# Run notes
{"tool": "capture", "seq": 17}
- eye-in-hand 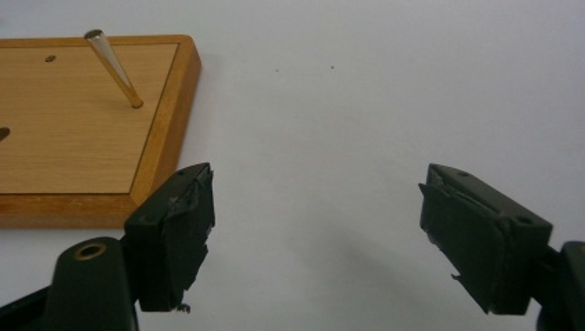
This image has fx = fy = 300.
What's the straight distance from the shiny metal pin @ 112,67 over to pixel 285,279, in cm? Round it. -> 12
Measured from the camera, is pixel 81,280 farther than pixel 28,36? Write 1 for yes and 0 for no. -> 0
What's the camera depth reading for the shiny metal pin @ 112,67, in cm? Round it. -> 14
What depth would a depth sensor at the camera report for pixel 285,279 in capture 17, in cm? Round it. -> 13
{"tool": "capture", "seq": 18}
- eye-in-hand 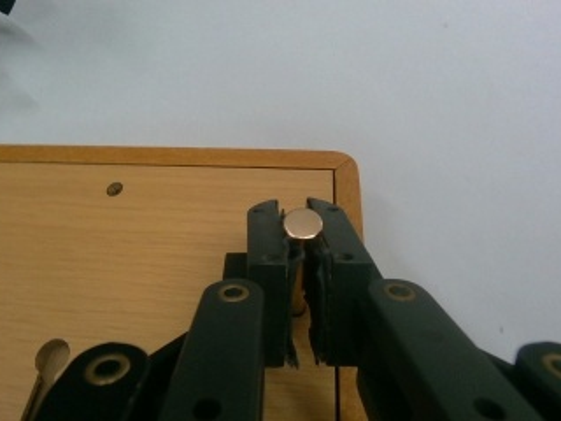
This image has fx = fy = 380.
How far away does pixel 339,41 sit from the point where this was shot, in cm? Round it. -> 24
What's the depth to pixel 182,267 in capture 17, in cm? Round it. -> 7
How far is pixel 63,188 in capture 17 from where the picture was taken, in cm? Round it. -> 13
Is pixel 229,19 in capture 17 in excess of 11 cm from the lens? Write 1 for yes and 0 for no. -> 1
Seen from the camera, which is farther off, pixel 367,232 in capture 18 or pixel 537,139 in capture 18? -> pixel 537,139 in capture 18
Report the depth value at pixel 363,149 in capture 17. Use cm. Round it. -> 16
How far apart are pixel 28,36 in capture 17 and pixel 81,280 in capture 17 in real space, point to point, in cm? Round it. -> 27
